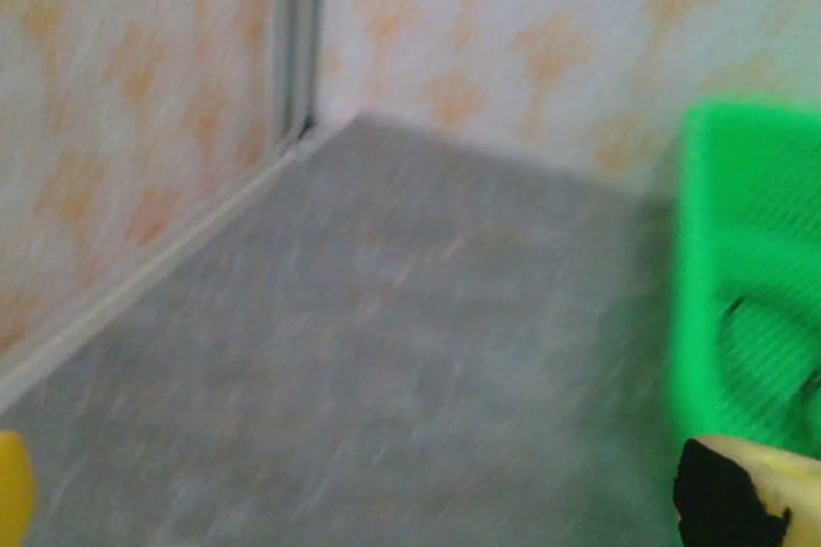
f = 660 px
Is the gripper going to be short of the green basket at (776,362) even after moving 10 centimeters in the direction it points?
yes
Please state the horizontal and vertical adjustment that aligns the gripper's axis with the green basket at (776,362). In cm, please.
right 24.6; down 15.9
